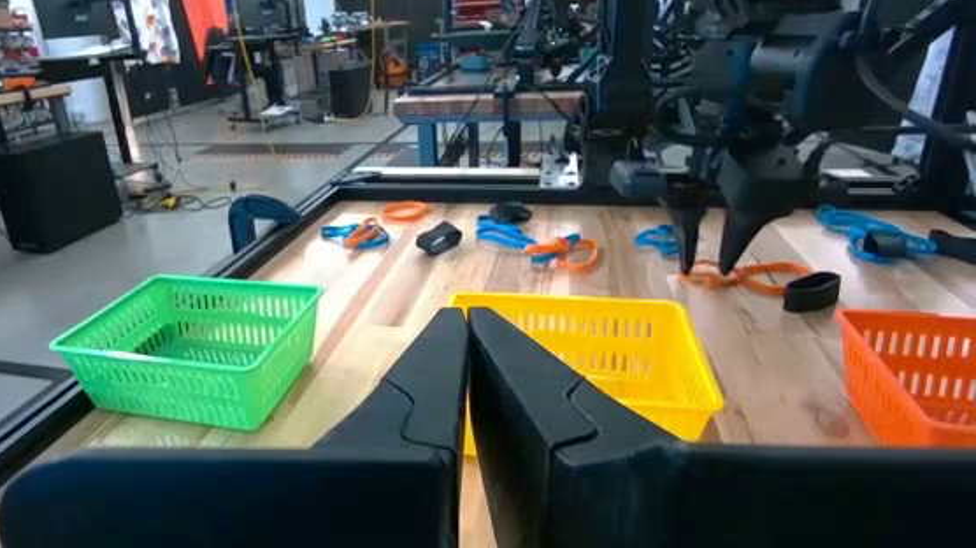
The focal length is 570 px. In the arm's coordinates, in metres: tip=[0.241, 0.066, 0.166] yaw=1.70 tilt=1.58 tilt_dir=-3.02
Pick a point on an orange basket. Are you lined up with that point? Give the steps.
Orange basket: at (908, 348)
Where the gripper would land if it went straight down: below the picture
Offset right in the picture ≈ 0.260 m
Offset up in the picture ≈ 0.187 m
Picture right, in the arm's axes = (cos(yaw), sin(yaw)) = (cos(1.70), sin(1.70)) = (-0.129, 0.992)
Picture up, in the arm's axes = (-sin(yaw), cos(yaw)) = (-0.992, -0.129)
Move = offset right × picture right + offset up × picture up = 0.260 × (-0.129, 0.992) + 0.187 × (-0.992, -0.129) = (-0.219, 0.234) m
New position = tip + move = (0.241, 0.066) + (-0.219, 0.234) = (0.022, 0.300) m
Length of the move = √((-0.219)² + 0.234²) = 0.320 m
Lined up (within 0.02 m)? 0.320 ≥ 0.02, so no
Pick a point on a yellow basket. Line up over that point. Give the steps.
Yellow basket: at (627, 343)
Where the gripper would land if it went straight down: below the picture
Offset right in the picture ≈ 0.116 m
Offset up in the picture ≈ 0.236 m
Picture right, in the arm's axes = (cos(yaw), sin(yaw)) = (cos(1.70), sin(1.70)) = (-0.129, 0.992)
Picture up, in the arm's axes = (-sin(yaw), cos(yaw)) = (-0.992, -0.129)
Move = offset right × picture right + offset up × picture up = 0.116 × (-0.129, 0.992) + 0.236 × (-0.992, -0.129) = (-0.249, 0.085) m
New position = tip + move = (0.241, 0.066) + (-0.249, 0.085) = (-0.008, 0.151) m
Length of the move = √((-0.249)² + 0.085²) = 0.263 m
Lined up already (within 0.02 m)? 0.263 ≥ 0.02, so no
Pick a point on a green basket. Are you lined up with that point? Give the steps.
Green basket: at (165, 378)
Where the gripper would land if it went straight down: below the picture
Offset right in the picture ≈ -0.182 m
Offset up in the picture ≈ 0.211 m
Picture right, in the arm's axes = (cos(yaw), sin(yaw)) = (cos(1.70), sin(1.70)) = (-0.129, 0.992)
Picture up, in the arm's axes = (-sin(yaw), cos(yaw)) = (-0.992, -0.129)
Move = offset right × picture right + offset up × picture up = -0.182 × (-0.129, 0.992) + 0.211 × (-0.992, -0.129) = (-0.186, -0.208) m
New position = tip + move = (0.241, 0.066) + (-0.186, -0.208) = (0.055, -0.142) m
Length of the move = √((-0.186)² + (-0.208)²) = 0.279 m
Lined up (within 0.02 m)? 0.279 ≥ 0.02, so no
